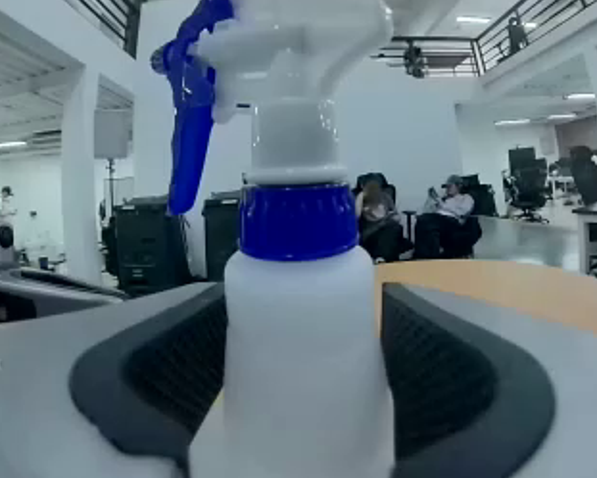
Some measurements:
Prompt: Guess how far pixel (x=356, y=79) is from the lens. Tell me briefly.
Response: Its depth is about 2.64 metres.

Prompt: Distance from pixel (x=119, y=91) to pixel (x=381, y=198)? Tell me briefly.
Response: Roughly 2.97 metres in a straight line.

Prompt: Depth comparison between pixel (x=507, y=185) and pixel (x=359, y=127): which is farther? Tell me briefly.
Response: The more distant is pixel (x=507, y=185).

